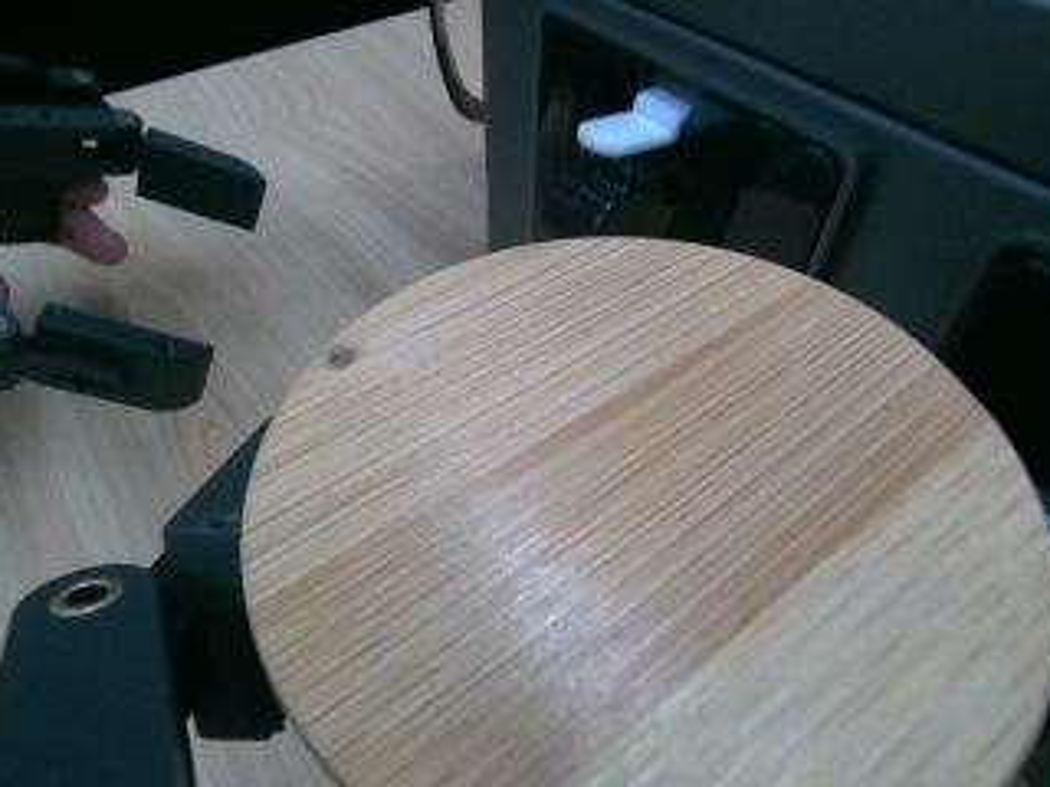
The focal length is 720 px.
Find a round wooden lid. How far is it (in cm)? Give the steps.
Location: (648, 526)
Opposite edges: (247, 513), (1041, 513)
Size in the image = 1041 - 247 = 794 px
Actual size ≈ 7.8 cm
Depth = focal length · actual size / size in the image = 720 · 7.8 / 794 = 7.1 cm
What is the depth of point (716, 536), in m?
0.07
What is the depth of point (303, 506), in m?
0.07
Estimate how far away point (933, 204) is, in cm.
14.3
